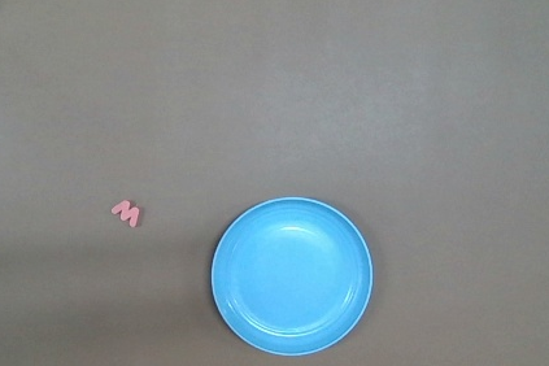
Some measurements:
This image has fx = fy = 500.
- 100 mm wide hole, the blue plate pass or not
Reply YES or NO.
- NO
- depth from camera for the blue plate
- 633 mm
